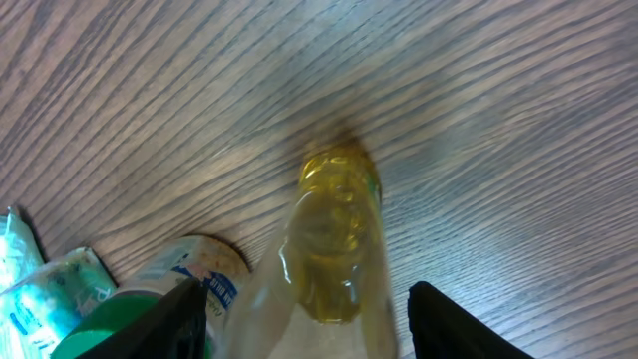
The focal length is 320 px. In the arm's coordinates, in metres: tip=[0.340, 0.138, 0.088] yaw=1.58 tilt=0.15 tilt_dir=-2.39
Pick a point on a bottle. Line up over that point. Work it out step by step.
Bottle: at (317, 249)
Spot straight below the gripper: (332, 198)
Offset right in the picture ~ -0.007 m
Offset up in the picture ~ -0.028 m
Picture right, in the arm's axes = (cos(yaw), sin(yaw)) = (cos(1.58), sin(1.58)) = (-0.009, 1.000)
Picture up, in the arm's axes = (-sin(yaw), cos(yaw)) = (-1.000, -0.009)
Move = offset right * picture right + offset up * picture up = -0.007 * (-0.009, 1.000) + (-0.028) * (-1.000, -0.009) = (0.028, -0.007) m
Goal = tip + move = (0.340, 0.138) + (0.028, -0.007) = (0.368, 0.131) m
Distance to move = sqrt(0.028**2 + (-0.007)**2) = 0.029 m
Lined up already (within 0.02 m)? 0.029 >= 0.02, so no
